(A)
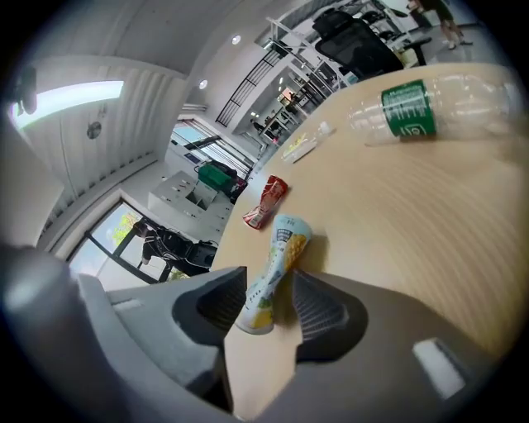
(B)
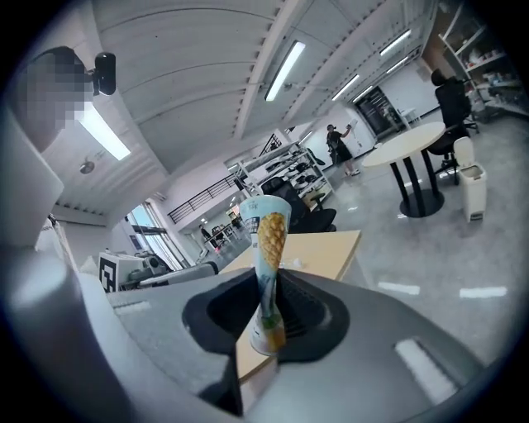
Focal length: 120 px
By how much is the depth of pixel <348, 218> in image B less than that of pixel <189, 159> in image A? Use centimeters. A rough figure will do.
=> 115 centimeters
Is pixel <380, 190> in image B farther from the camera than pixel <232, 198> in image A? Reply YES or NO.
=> NO
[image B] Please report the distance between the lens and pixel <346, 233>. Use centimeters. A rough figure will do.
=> roughly 48 centimeters
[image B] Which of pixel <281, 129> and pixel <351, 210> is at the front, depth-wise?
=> pixel <351, 210>
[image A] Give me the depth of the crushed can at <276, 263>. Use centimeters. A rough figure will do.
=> roughly 13 centimeters
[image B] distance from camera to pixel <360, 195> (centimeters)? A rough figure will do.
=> roughly 218 centimeters
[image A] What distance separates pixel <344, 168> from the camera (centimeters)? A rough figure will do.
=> roughly 18 centimeters
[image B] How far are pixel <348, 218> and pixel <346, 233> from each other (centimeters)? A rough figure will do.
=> roughly 168 centimeters
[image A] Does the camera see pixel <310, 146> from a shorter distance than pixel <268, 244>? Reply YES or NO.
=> NO
